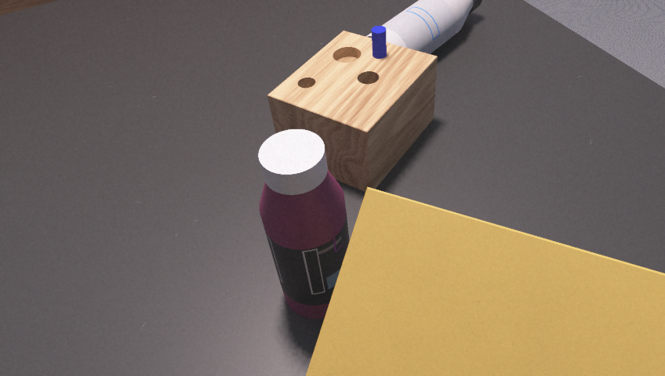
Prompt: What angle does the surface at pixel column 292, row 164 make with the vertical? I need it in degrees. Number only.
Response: 90

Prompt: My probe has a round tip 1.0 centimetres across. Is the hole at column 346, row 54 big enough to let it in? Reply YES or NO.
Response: YES

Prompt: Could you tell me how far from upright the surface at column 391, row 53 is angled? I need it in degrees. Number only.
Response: 90

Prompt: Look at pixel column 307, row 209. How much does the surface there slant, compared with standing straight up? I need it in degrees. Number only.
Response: 21

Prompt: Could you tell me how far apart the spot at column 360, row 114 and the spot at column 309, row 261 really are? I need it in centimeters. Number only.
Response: 11.6

